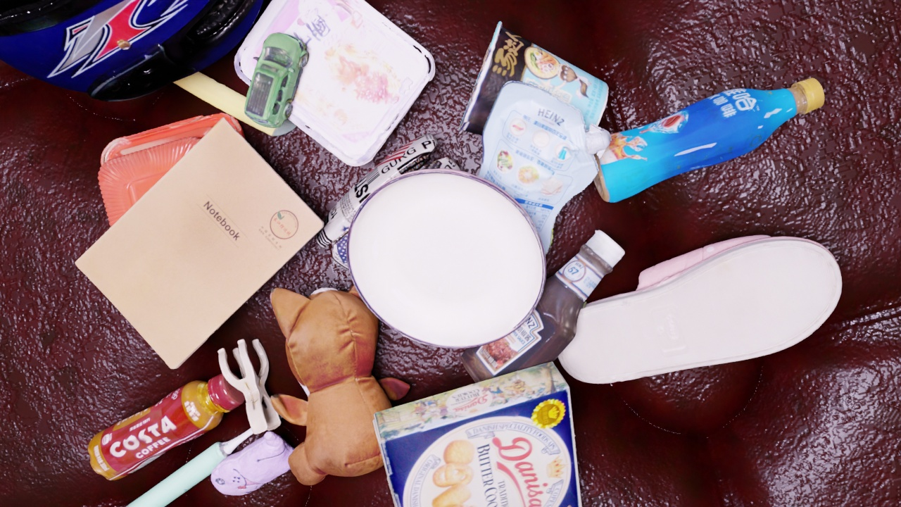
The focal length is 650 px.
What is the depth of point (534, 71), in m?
0.568
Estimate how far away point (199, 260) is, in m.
0.628
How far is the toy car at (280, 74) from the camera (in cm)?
61.9
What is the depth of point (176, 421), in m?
0.680
